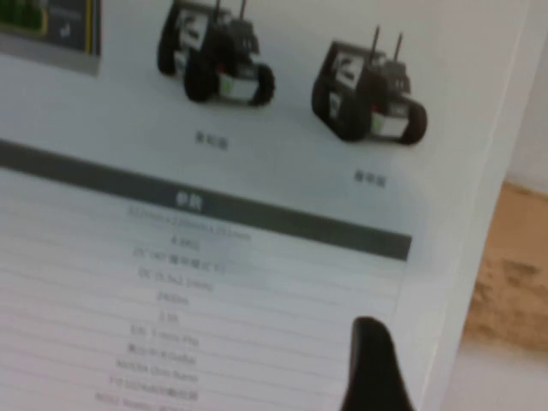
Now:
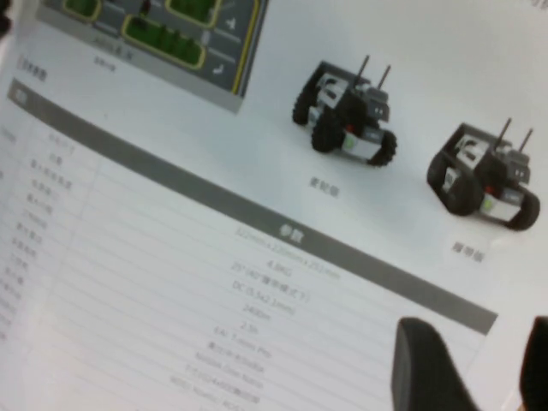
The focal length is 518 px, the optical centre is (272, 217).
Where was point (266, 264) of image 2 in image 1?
[170, 241]
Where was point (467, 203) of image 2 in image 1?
[356, 127]
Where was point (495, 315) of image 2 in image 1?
[409, 238]
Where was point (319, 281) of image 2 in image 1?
[229, 244]
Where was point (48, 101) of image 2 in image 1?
out of view
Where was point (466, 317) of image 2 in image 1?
[383, 247]
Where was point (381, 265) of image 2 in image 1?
[288, 213]
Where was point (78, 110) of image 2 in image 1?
out of view
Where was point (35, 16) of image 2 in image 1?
out of view
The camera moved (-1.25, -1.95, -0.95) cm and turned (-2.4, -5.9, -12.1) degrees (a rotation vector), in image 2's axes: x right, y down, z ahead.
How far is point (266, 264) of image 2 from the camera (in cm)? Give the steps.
Same point in image 1: (170, 241)
Lens distortion: small
Corrected for the turn = (170, 241) rotated by (2.4, 5.9, 12.1) degrees = (224, 203)
Shift in y = 203 - 264 = -61 px
Pixels from centre = 203 - 217 = -14 px
Depth = (focal length × move down - pixels from centre × move ahead) / shift = (518 × (-1.95) - (-14) × (-0.95)) / (-61) = (-1010.1 - 13.3) / (-61) = -1023.4 / (-61) = 16.8 cm
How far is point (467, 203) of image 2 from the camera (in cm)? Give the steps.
Same point in image 1: (356, 127)
Lens distortion: small
Corrected for the turn = (356, 127) rotated by (2.4, 5.9, 12.1) degrees = (432, 128)
Shift in y = 128 - 203 = -75 px
Pixels from centre = 128 - 217 = -89 px
Depth = (focal length × move down - pixels from centre × move ahead) / shift = (518 × (-1.95) - (-89) × (-0.95)) / (-75) = (-1010.1 - 84.55) / (-75) = -1094.65 / (-75) = 14.6 cm
